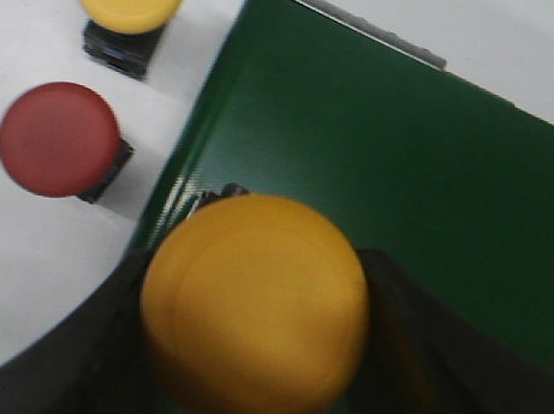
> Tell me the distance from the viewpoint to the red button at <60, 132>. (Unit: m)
roughly 0.193 metres
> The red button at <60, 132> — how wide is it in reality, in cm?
roughly 3.8 centimetres
